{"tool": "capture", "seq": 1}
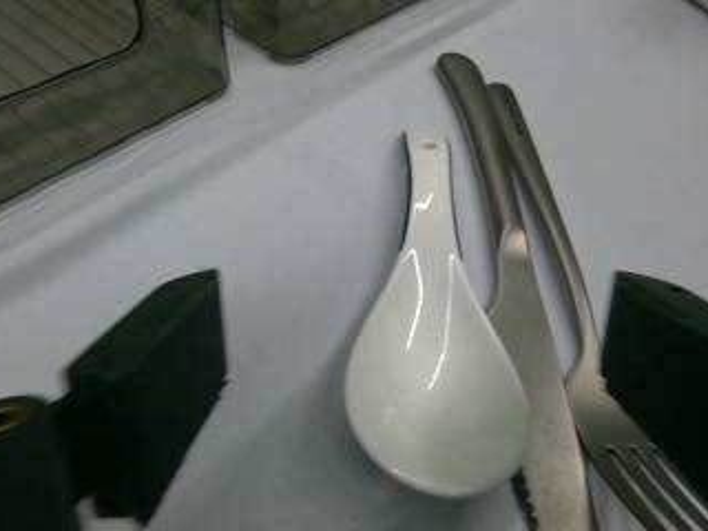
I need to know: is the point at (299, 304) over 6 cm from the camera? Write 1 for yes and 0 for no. 1
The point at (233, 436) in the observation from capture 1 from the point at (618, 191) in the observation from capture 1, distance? 16.0 cm.
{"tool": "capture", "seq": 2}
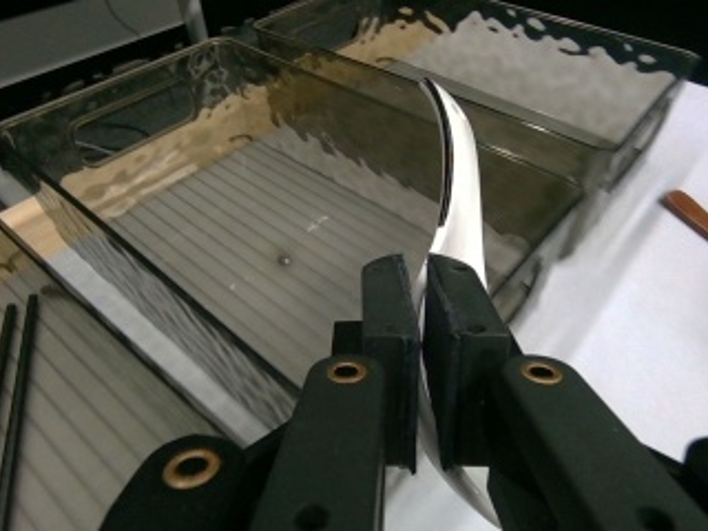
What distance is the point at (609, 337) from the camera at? 24.4 cm.
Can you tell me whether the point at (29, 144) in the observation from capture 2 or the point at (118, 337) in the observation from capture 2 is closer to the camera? The point at (118, 337) in the observation from capture 2.
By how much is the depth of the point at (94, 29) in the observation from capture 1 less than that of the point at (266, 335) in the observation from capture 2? 4.2 cm.
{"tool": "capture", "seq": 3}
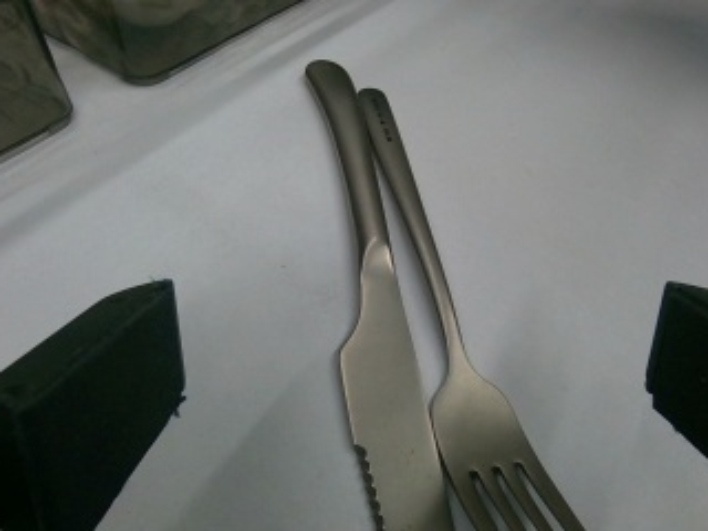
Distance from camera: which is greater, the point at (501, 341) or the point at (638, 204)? The point at (638, 204).
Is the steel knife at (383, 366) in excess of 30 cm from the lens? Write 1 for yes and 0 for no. 0
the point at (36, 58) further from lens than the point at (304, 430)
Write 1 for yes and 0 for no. 1
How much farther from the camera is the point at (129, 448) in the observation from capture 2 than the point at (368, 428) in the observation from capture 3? 9.2 cm.
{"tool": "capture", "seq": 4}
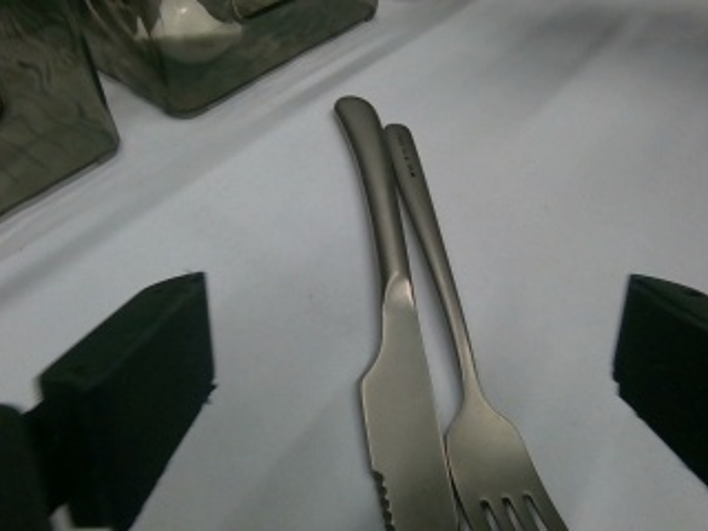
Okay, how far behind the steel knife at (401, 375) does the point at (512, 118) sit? 9.0 cm.
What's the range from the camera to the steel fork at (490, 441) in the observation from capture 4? 13.1 cm.
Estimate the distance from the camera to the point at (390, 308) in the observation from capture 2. 8.9 cm.
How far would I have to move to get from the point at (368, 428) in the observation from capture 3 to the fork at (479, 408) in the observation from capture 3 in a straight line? 3.0 cm.
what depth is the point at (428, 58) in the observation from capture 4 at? 25.8 cm.
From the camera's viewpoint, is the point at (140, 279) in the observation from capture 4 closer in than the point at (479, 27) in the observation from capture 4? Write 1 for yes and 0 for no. 1
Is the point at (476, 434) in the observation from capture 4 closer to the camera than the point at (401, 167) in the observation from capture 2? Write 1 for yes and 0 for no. 1
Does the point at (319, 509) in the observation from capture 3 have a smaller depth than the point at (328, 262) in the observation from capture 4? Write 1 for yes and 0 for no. 1
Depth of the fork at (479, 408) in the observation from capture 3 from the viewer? 12.6 cm.
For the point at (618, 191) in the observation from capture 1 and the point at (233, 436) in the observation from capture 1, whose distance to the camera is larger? The point at (618, 191) in the observation from capture 1.
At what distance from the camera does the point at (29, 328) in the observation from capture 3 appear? 12.8 cm.
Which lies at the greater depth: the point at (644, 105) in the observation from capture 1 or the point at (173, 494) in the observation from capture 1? The point at (644, 105) in the observation from capture 1.
